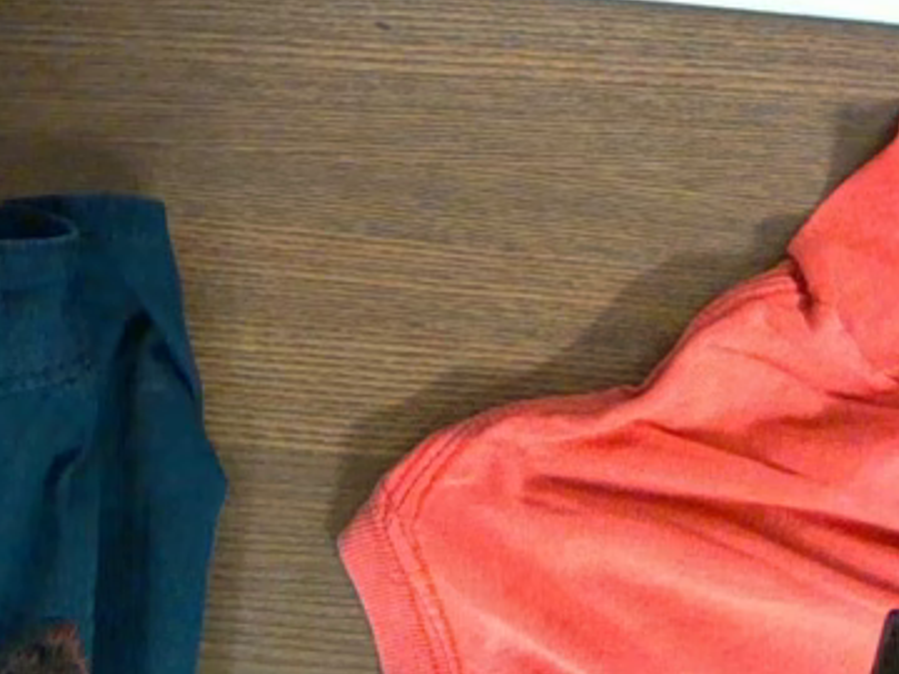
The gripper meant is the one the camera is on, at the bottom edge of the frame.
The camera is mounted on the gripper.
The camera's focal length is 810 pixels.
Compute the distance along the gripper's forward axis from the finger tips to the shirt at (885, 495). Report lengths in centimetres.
Approx. 13.0cm.
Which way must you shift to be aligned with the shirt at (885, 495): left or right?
Confirmed: right.
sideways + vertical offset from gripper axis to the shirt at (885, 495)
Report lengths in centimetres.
Move 11.9cm to the right and 6.7cm down.
